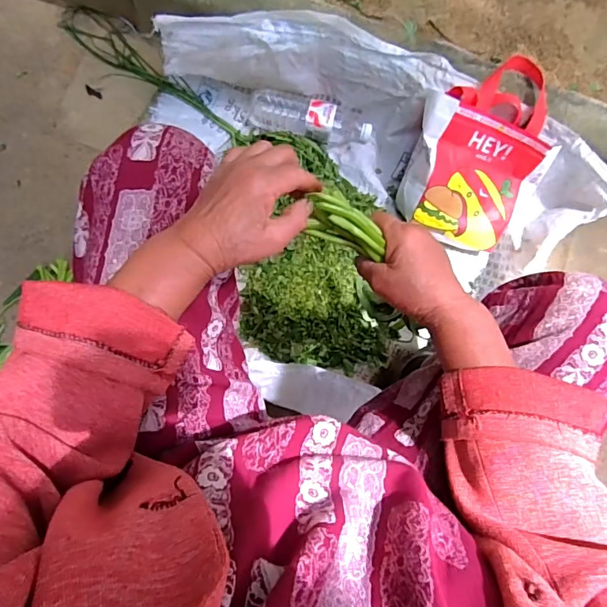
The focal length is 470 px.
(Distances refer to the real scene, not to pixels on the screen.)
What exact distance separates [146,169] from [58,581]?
292 millimetres

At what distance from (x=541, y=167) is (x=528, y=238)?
120 mm

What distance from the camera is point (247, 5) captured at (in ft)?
2.482

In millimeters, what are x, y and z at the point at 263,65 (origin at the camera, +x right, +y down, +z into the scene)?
(-65, -384, 756)

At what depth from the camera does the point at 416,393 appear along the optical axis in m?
0.452

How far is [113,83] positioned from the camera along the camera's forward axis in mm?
836

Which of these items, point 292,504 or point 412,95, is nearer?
point 292,504

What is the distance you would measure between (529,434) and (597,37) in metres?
0.906

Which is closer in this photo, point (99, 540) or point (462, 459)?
point (99, 540)

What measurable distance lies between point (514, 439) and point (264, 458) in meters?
0.180

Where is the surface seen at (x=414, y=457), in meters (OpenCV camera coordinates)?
(0.095, 0.131, 0.399)

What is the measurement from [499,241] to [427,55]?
0.337m

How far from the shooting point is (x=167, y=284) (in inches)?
13.19

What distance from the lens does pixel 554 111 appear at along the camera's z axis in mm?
787

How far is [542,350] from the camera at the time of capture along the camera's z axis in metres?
0.394

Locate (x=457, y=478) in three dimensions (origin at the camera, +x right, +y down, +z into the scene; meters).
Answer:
(0.117, 0.133, 0.356)

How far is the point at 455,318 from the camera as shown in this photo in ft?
1.241

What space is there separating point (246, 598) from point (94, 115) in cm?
84.6

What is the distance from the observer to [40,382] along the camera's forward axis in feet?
0.981

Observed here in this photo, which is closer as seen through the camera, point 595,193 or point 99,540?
point 99,540

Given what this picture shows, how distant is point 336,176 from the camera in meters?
0.857

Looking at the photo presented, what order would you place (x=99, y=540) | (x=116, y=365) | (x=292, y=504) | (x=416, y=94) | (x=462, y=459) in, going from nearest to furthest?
(x=99, y=540) < (x=292, y=504) < (x=116, y=365) < (x=462, y=459) < (x=416, y=94)

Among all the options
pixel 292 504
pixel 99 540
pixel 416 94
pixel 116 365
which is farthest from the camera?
pixel 416 94
